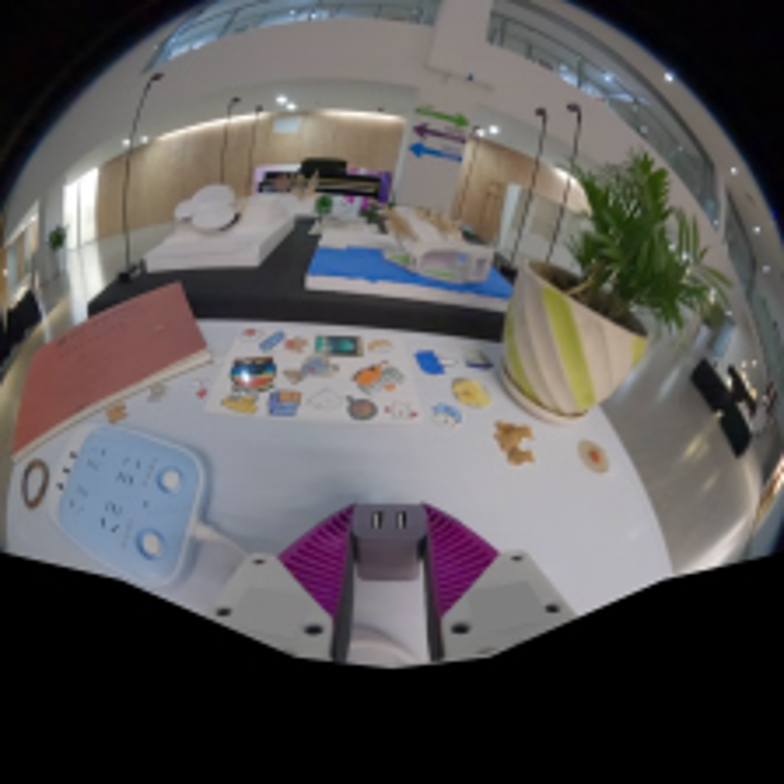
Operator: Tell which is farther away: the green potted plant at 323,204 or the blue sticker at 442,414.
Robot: I'd go with the green potted plant.
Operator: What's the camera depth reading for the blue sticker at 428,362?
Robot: The blue sticker at 428,362 sits about 38.1cm away.
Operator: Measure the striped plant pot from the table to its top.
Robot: It stands 15.0cm high.
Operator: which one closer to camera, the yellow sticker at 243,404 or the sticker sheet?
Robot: The yellow sticker is the nearer one.
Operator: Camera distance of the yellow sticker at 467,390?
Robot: I'd estimate 35.5cm.
